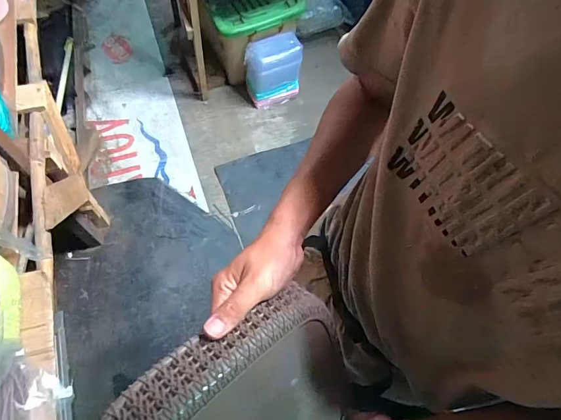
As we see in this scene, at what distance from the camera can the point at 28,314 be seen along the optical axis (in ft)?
2.458

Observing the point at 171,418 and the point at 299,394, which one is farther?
the point at 299,394

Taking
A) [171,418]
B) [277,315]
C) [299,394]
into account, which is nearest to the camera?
[171,418]

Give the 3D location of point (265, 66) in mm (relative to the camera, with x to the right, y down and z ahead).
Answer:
(-65, -606, 1548)

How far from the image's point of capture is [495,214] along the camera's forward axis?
0.893 feet

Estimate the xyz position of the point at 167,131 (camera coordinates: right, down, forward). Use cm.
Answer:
(-51.7, -35.7, 162.4)

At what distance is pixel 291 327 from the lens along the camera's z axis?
0.335 metres

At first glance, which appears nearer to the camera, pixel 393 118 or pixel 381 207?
pixel 393 118

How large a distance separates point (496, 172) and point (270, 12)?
1501 mm

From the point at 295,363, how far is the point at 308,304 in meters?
0.121

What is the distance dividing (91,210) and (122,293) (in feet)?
1.105

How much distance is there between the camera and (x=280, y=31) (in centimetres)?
157.4

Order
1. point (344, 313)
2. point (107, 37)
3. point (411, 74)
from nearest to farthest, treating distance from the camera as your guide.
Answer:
point (411, 74) < point (344, 313) < point (107, 37)

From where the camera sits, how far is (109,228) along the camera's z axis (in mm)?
1437

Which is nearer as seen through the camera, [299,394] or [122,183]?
[299,394]

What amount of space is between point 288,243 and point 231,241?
3.751 feet

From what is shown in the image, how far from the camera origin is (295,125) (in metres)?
1.711

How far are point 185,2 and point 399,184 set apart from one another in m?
1.305

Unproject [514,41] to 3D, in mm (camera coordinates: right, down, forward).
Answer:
(139, -101, 234)

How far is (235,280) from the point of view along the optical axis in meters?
0.345

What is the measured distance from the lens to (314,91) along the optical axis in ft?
5.948

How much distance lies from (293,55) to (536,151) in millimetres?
1469

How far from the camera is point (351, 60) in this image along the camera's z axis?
1.258 ft
